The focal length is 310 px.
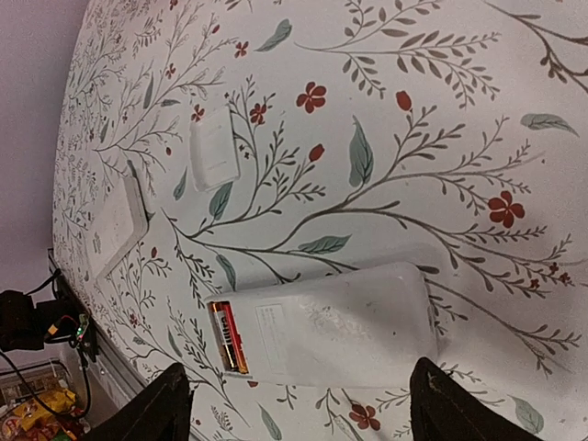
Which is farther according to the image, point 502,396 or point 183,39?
point 183,39

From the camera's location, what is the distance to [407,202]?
0.126 meters

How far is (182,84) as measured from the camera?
21.3cm

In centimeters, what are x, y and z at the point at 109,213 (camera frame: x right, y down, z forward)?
(-17.4, -0.5, 25.8)

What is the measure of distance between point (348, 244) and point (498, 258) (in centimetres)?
6.7

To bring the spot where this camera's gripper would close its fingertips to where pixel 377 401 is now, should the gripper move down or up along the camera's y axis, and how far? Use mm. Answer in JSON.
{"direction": "down", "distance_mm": 40}

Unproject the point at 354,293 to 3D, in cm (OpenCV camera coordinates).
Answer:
(2.6, 3.3, 13.4)

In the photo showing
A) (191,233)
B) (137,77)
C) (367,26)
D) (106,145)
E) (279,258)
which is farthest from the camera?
(106,145)

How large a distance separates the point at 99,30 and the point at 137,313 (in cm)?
40.7

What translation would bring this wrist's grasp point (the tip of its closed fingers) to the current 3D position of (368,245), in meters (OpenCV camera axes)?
(0.031, -0.040, 0.044)

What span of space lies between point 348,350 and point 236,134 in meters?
0.134

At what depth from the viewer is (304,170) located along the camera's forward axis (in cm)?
15.5

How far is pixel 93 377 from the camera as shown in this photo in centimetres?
40.1

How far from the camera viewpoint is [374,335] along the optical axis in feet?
0.411

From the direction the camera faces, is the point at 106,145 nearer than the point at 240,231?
No

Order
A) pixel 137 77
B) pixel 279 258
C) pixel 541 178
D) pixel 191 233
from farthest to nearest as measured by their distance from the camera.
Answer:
pixel 137 77 → pixel 191 233 → pixel 279 258 → pixel 541 178

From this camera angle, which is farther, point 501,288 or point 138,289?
point 138,289

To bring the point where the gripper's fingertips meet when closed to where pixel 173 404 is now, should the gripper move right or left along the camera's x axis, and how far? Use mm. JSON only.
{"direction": "left", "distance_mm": 38}

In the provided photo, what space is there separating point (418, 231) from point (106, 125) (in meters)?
0.341

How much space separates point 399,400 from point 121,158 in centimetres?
30.6

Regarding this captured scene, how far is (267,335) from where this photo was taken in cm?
15.2

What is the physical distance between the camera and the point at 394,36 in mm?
123

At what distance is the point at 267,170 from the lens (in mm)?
169

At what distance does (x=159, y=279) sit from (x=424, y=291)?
0.206 meters

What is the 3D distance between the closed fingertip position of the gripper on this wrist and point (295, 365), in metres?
0.056

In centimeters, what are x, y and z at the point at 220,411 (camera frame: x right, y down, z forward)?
(-5.8, 14.9, 20.7)

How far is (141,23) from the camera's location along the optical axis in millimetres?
261
